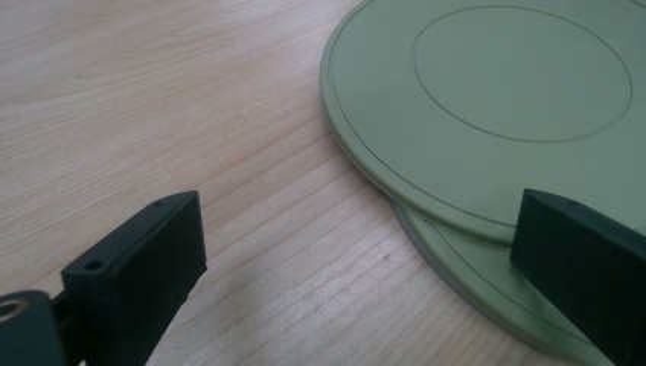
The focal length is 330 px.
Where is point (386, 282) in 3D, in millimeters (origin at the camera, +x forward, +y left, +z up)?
(110, -21, -33)

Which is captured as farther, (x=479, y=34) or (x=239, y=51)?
(x=239, y=51)

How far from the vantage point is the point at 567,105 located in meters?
0.127

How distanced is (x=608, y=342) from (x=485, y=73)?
0.354 feet

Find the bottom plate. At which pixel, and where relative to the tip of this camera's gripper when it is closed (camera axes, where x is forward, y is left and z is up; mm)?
[488, 287], offset (-15, -40, -24)

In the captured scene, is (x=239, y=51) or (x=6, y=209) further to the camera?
(x=239, y=51)

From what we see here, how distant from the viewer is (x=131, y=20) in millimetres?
195

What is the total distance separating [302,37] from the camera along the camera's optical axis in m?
0.179

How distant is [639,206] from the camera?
9.1cm

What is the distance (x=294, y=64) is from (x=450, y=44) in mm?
74

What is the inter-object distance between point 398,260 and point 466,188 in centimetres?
3.4

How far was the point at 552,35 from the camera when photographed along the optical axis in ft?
0.484

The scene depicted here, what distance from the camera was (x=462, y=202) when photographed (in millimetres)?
109

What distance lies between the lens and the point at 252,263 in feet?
0.379

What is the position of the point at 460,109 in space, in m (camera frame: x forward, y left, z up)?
(0.129, -0.054, 0.029)

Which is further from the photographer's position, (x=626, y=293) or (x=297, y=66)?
(x=297, y=66)

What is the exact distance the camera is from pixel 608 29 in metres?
0.147
